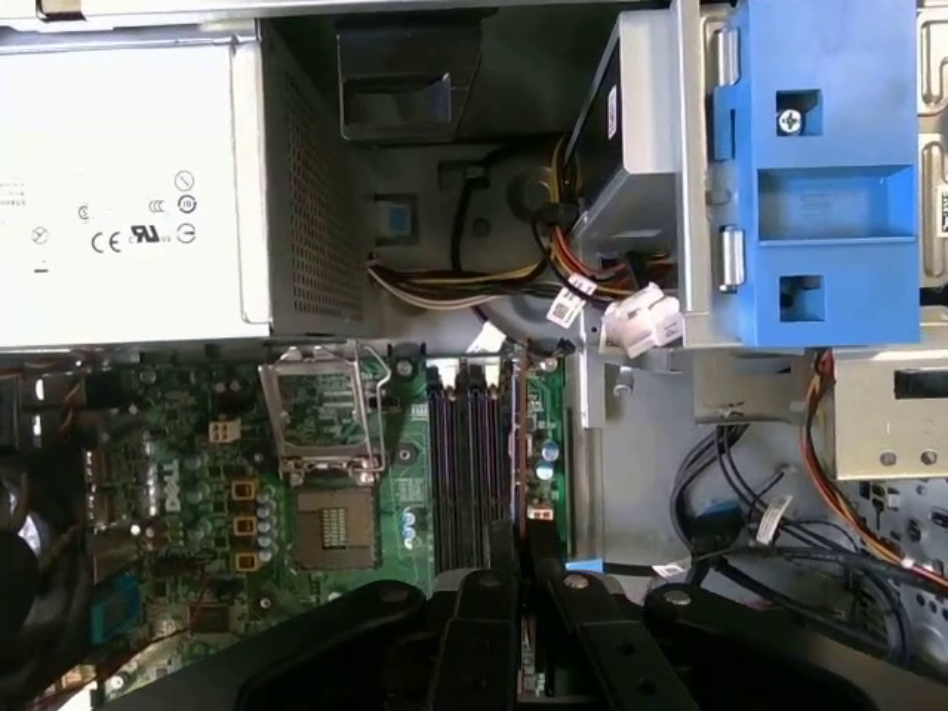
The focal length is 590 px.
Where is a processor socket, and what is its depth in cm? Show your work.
Location: (329, 519)
Edges: (295, 528), (375, 528)
Apparent size = 375 - 295 = 80 px
Actual size: about 4.1 cm
Distance from the camera = focal length * actual size / apparent size = 590 * 4.1 / 80 = 30.2 cm
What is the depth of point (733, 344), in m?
0.146
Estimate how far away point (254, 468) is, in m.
0.298
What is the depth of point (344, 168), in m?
0.241
